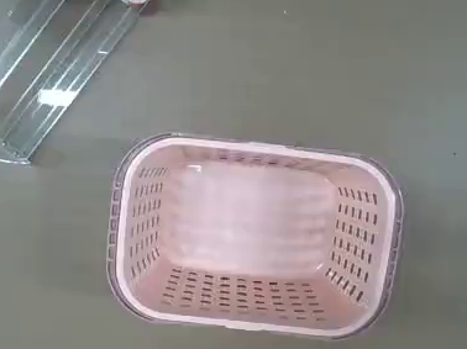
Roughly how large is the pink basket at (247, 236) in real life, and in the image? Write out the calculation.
True span ≈ 29.7 cm
Edges: (110, 222), (396, 250)
Apparent span = √((396 - 110)² + (250 - 222)²) = 287 px
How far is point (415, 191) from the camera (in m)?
0.67
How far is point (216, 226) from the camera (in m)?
0.66
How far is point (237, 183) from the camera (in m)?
0.66
